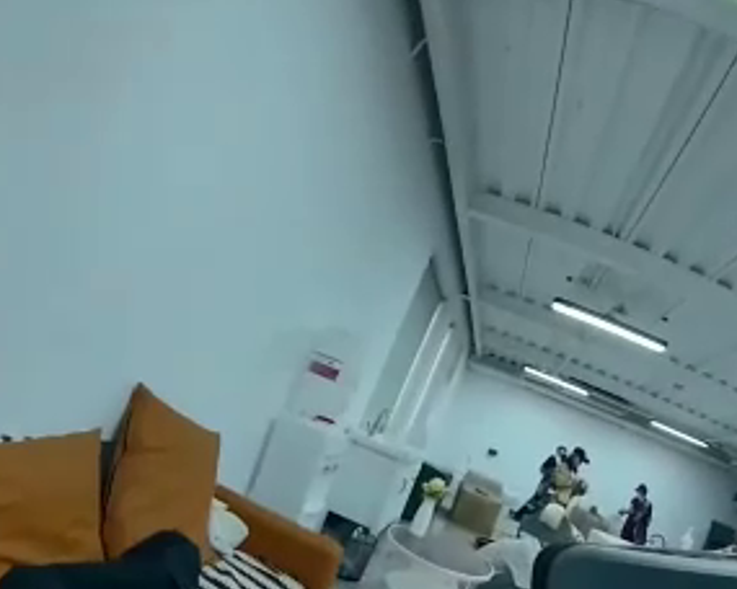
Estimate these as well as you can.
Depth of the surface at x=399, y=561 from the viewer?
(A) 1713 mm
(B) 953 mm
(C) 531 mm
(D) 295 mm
A

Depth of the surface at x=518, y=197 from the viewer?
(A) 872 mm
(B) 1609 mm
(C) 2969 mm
C

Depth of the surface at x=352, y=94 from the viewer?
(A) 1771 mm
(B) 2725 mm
A

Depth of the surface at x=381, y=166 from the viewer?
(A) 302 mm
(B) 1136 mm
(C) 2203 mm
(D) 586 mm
C

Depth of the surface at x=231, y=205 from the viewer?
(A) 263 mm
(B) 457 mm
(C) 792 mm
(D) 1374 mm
D

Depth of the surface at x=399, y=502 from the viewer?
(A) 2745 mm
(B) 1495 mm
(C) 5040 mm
A

